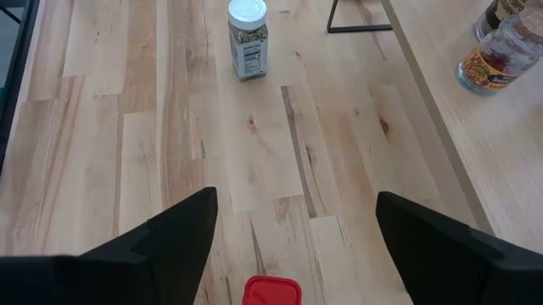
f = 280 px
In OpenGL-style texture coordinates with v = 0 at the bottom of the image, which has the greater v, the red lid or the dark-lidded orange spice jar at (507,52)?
The dark-lidded orange spice jar

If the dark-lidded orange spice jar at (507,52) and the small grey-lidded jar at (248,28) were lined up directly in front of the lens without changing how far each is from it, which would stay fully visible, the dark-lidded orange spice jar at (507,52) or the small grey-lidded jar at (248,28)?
The dark-lidded orange spice jar

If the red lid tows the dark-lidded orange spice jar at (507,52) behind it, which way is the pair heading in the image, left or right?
Left

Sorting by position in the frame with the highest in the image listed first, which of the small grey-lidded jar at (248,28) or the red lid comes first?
The small grey-lidded jar

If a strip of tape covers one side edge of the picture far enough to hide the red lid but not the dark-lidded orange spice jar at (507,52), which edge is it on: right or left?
Left

